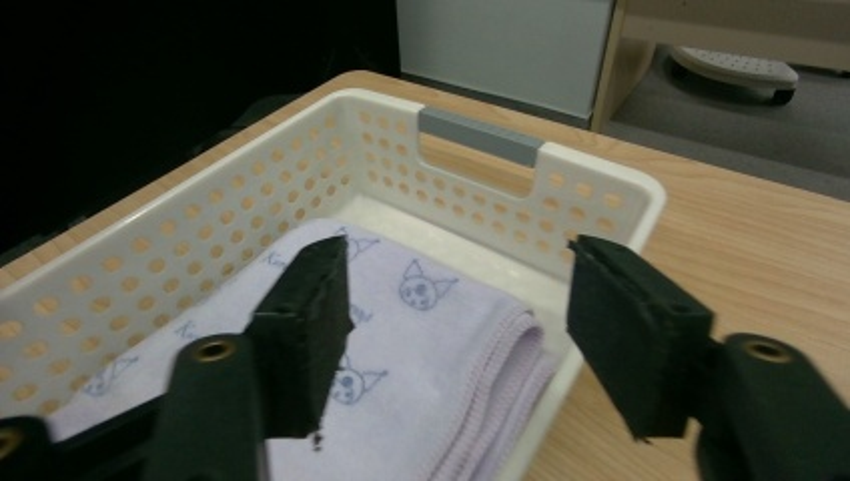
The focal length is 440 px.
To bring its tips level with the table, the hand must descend 5 inches.
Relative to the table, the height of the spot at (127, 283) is 2 inches.
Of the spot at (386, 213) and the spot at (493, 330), the spot at (493, 330) is higher.
